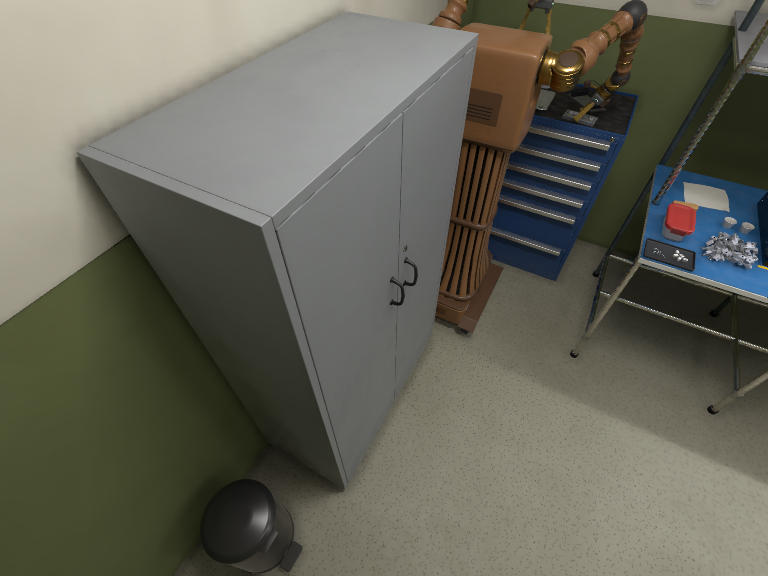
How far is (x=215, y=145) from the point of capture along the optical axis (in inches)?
27.75

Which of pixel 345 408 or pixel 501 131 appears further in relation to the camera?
pixel 501 131

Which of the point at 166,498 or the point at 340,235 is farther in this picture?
the point at 166,498

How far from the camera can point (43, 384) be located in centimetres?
80.2

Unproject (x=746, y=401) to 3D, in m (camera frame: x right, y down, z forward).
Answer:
(1.800, 0.564, 1.958)

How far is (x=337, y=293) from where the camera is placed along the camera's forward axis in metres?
0.877

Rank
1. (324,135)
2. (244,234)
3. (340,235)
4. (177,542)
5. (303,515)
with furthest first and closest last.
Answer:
(303,515), (177,542), (340,235), (324,135), (244,234)

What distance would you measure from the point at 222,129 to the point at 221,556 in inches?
50.18

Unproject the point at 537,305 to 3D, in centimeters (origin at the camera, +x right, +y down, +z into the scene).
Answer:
(91.7, 10.5, 235.5)

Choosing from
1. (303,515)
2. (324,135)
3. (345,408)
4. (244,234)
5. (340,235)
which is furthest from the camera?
(303,515)

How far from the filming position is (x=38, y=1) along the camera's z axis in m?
0.589

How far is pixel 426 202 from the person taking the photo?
3.969 feet

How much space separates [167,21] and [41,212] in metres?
0.429

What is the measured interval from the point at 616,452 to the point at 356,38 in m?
1.967

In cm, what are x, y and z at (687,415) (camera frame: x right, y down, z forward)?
(147.3, 61.9, 191.4)

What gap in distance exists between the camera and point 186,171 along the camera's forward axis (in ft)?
2.142

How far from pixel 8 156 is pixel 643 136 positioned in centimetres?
255.5

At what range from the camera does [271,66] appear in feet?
3.059

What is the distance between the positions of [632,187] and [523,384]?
4.426 ft

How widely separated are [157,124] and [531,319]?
2065mm

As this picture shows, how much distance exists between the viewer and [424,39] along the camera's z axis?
40.98 inches

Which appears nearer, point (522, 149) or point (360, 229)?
point (360, 229)

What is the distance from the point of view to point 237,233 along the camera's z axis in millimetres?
609
